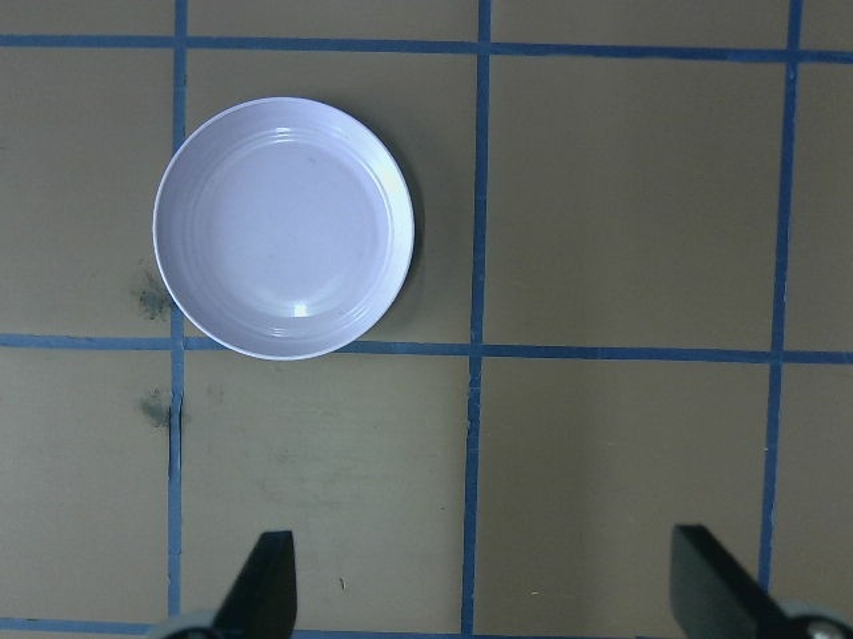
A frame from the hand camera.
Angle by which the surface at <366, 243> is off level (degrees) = 8
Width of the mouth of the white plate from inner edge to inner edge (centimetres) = 18.8
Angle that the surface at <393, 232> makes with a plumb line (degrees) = 57
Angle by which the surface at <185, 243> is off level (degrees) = 34
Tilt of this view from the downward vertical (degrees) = 3
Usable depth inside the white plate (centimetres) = 2.3
